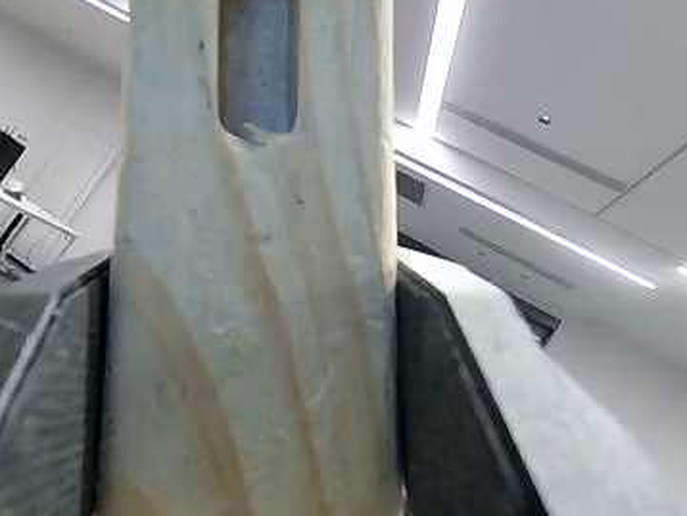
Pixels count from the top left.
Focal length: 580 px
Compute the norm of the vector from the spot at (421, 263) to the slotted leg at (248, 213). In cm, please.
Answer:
~2.6 cm.
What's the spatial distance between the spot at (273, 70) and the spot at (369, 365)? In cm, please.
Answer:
~4.7 cm.
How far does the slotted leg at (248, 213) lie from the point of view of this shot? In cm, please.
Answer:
~8.2 cm.
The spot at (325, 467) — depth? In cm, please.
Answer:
~8.1 cm.
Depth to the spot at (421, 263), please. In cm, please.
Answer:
~8.8 cm.
